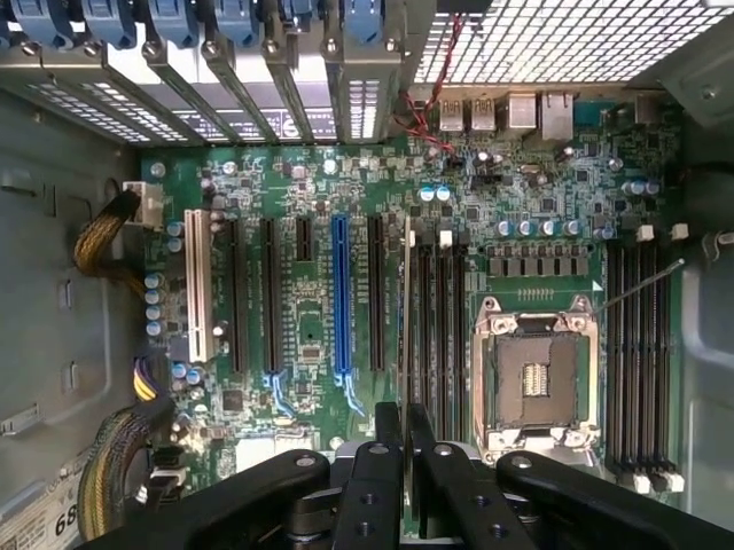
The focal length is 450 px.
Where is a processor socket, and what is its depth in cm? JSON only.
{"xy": [537, 374], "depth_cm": 27.1}
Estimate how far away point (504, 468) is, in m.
0.100
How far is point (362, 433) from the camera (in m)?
0.271
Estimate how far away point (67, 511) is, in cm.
20.5
